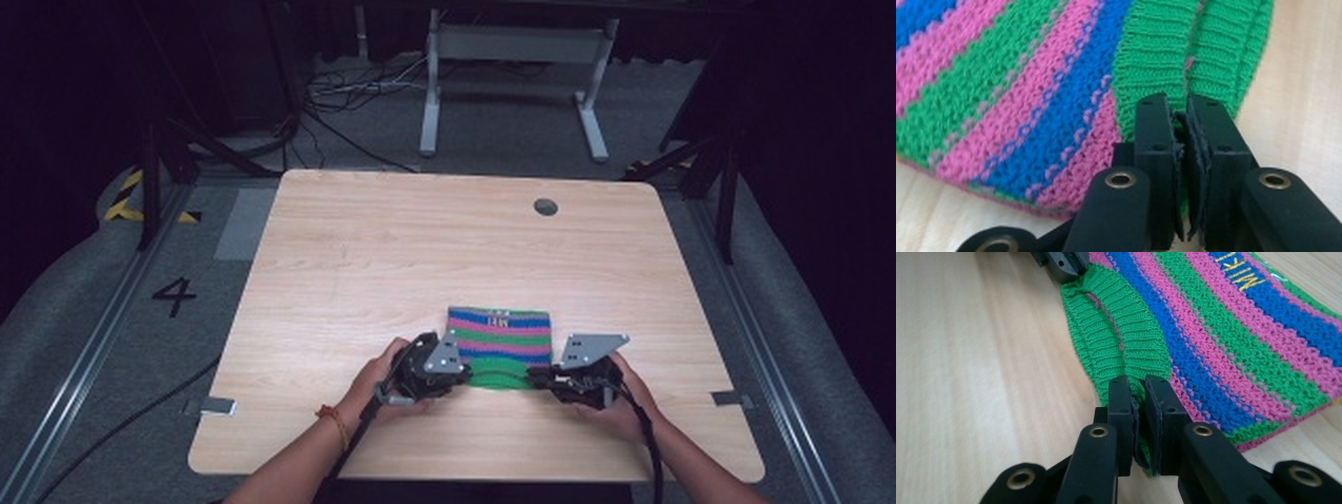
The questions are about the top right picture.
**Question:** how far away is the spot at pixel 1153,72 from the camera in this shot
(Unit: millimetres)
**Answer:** 107 mm

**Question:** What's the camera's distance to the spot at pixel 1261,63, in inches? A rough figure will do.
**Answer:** 5 in

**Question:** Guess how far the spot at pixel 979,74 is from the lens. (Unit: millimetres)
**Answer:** 110 mm

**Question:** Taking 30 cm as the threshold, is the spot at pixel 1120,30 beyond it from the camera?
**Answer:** no

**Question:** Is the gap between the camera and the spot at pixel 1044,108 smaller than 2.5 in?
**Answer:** no

